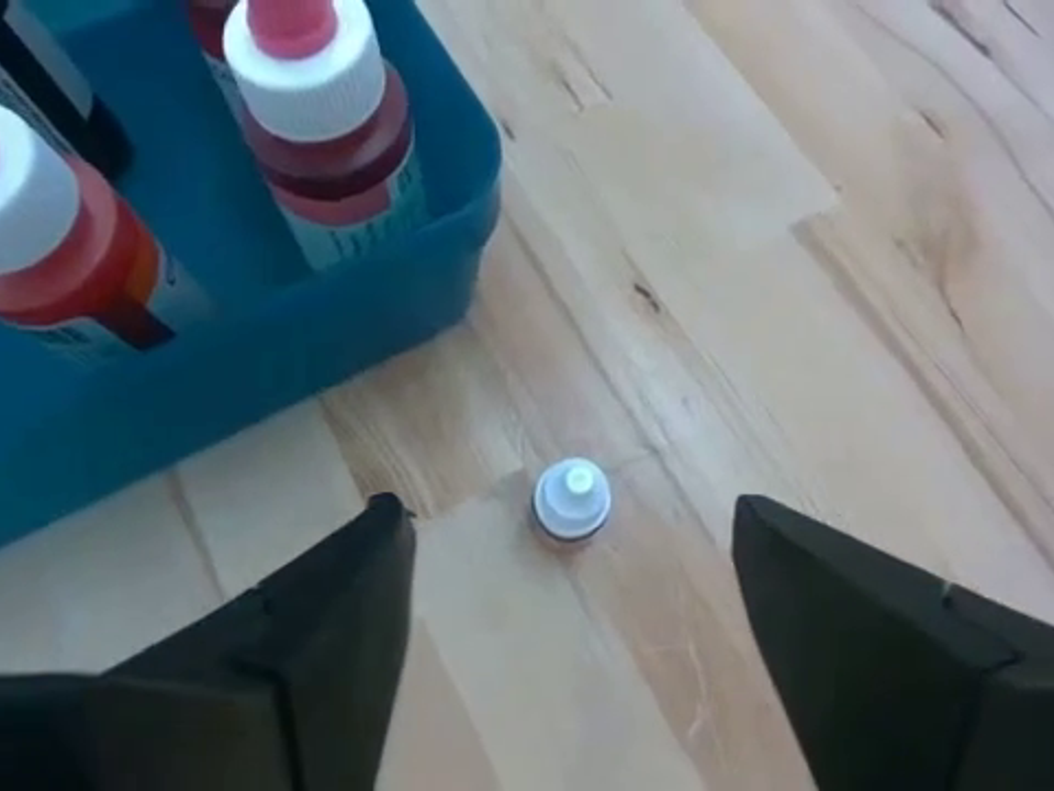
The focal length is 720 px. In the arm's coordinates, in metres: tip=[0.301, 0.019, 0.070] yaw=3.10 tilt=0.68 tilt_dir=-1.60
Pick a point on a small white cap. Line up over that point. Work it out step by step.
Small white cap: pixel (569, 499)
Spot straight below the gripper: (551, 571)
Error right in the image: about 0.002 m
Error up in the image: about 0.013 m
Image right, in the arm's axes = (cos(yaw), sin(yaw)) = (cos(3.10), sin(3.10)) = (-0.999, 0.042)
Image up, in the arm's axes = (-sin(yaw), cos(yaw)) = (-0.042, -0.999)
Move = error right * image right + error up * image up = 0.002 * (-0.999, 0.042) + 0.013 * (-0.042, -0.999) = (-0.003, -0.013) m
New position = tip + move = (0.301, 0.019) + (-0.003, -0.013) = (0.298, 0.006) m
Length of the move = sqrt((-0.003)^2 + (-0.013)^2) = 0.013 m
Lined up to begin with (within 0.02 m)? 0.013 < 0.02, so yes
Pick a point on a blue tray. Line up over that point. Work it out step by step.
Blue tray: pixel (135, 418)
Spot straight below the gripper: (551, 571)
Error right in the image: about -0.094 m
Error up in the image: about 0.029 m
Image right, in the arm's axes = (cos(yaw), sin(yaw)) = (cos(3.10), sin(3.10)) = (-0.999, 0.042)
Image up, in the arm's axes = (-sin(yaw), cos(yaw)) = (-0.042, -0.999)
Move = error right * image right + error up * image up = -0.094 * (-0.999, 0.042) + 0.029 * (-0.042, -0.999) = (0.093, -0.033) m
New position = tip + move = (0.301, 0.019) + (0.093, -0.033) = (0.394, -0.014) m
Length of the move = sqrt(0.093^2 + (-0.033)^2) = 0.099 m
Lined up to begin with (within 0.02 m)? 0.099 >= 0.02, so no
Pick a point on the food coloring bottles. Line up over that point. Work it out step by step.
Food coloring bottles: pixel (25, 209)
Spot straight below the gripper: (551, 571)
Error right in the image: about -0.092 m
Error up in the image: about 0.051 m
Image right, in the arm's axes = (cos(yaw), sin(yaw)) = (cos(3.10), sin(3.10)) = (-0.999, 0.042)
Image up, in the arm's axes = (-sin(yaw), cos(yaw)) = (-0.042, -0.999)
Move = error right * image right + error up * image up = -0.092 * (-0.999, 0.042) + 0.051 * (-0.042, -0.999) = (0.090, -0.055) m
New position = tip + move = (0.301, 0.019) + (0.090, -0.055) = (0.391, -0.036) m
Length of the move = sqrt(0.090^2 + (-0.055)^2) = 0.105 m
Lined up to begin with (within 0.02 m)? 0.105 >= 0.02, so no
